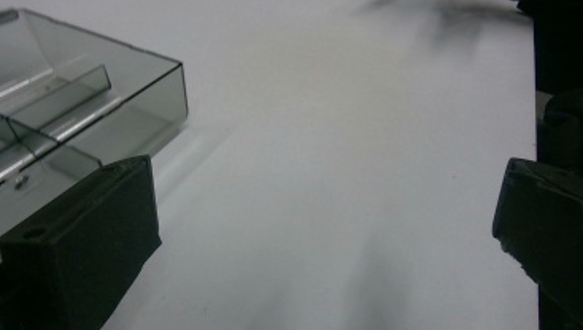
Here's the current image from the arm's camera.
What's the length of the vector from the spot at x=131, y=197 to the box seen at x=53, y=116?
Approximately 15.0 centimetres
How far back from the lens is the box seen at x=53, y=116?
Approximately 18.7 centimetres
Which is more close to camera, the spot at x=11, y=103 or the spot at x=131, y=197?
The spot at x=131, y=197
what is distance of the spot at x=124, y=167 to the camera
Approximately 7.8 centimetres
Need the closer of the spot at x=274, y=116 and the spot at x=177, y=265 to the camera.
The spot at x=177, y=265
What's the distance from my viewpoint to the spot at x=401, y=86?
Approximately 26.7 centimetres
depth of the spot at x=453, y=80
Approximately 28.4 centimetres
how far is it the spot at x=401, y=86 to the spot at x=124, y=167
Approximately 23.4 centimetres
